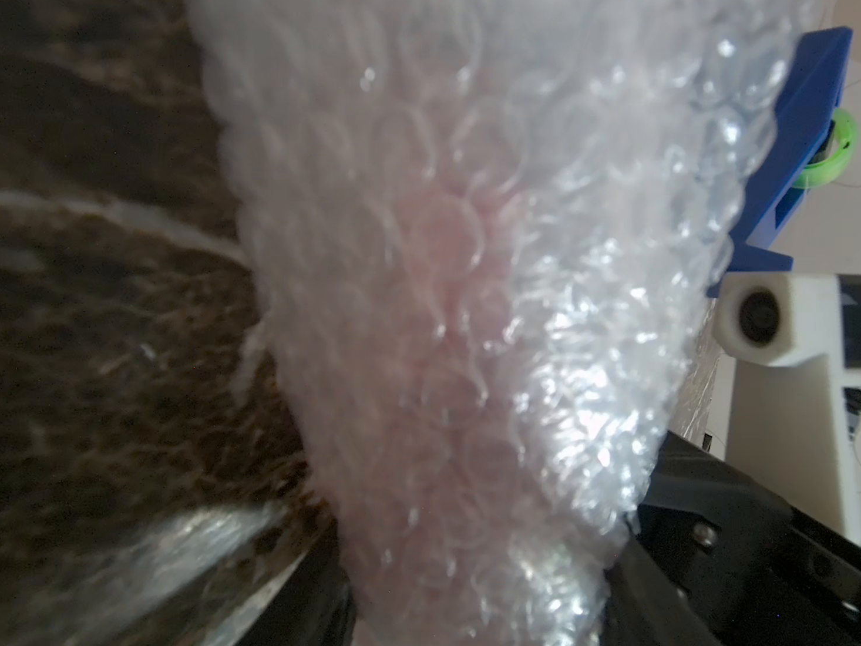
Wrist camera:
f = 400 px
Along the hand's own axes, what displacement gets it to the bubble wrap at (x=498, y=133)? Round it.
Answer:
Right by 0 inches, up by 3 inches, back by 0 inches
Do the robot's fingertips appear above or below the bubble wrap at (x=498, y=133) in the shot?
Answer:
Below
